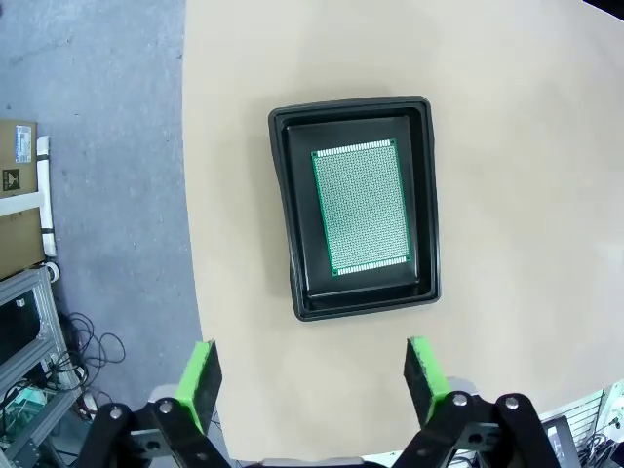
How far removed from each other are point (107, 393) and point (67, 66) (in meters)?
1.454

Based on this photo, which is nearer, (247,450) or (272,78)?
(272,78)

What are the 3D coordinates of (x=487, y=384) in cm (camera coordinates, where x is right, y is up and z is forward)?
(22.2, -18.5, 38.2)

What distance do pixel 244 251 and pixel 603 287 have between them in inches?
18.70

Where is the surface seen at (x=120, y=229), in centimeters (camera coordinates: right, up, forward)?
(-72.3, 3.5, 118.9)

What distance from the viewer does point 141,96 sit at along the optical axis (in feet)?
3.569

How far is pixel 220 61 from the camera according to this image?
0.293 metres

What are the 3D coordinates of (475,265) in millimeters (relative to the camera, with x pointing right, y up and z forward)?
(174, -29, 347)

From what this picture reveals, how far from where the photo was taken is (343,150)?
31.4cm

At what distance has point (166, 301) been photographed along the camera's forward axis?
4.118 ft

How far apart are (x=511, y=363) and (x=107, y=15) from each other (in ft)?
5.255

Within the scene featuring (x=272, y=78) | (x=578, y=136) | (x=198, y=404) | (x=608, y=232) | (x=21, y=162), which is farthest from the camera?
(x=21, y=162)

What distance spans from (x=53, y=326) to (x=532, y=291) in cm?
154.8

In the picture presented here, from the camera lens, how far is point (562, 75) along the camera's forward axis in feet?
1.003

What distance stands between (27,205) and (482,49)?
4.854 ft

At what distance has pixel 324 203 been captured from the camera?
0.323m

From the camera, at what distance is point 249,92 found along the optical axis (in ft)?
0.987

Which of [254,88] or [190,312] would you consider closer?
[254,88]

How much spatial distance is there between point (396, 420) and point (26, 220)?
1.431 metres

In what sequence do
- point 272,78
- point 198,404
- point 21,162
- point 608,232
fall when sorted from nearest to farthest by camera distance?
point 198,404 → point 272,78 → point 608,232 → point 21,162

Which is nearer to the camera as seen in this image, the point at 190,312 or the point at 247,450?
the point at 247,450

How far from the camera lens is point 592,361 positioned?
1.290ft

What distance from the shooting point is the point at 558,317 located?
369mm
